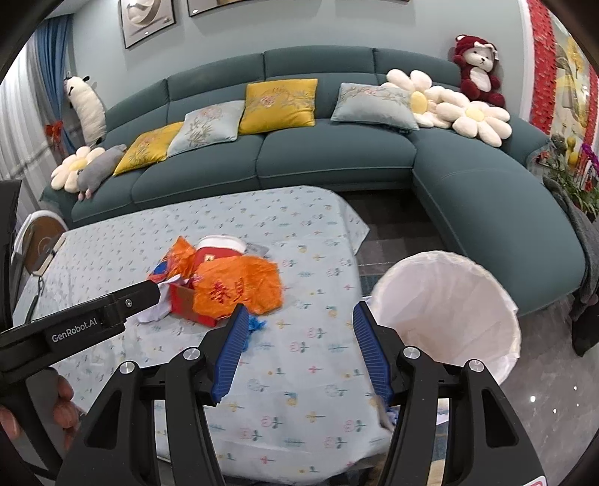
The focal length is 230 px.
Compute the depth of the white-lined bin located at (446, 307) in camera coordinates.
38.5 cm
How far is pixel (264, 129) from me, looking through this camera?
106.6 cm
How far are the white-lined bin located at (446, 307) and pixel (155, 105) from each other?
195.3 cm
From the camera's point of view, which is nearer: pixel (211, 313) or pixel (245, 438)?
pixel (245, 438)
How far does pixel (383, 239) lie from the point of view of this shot?
102.9 cm
In this picture, how far from the camera is pixel (155, 105)?
119.0 cm
Pixel (213, 200) is how far from pixel (264, 129)?
69.5 cm
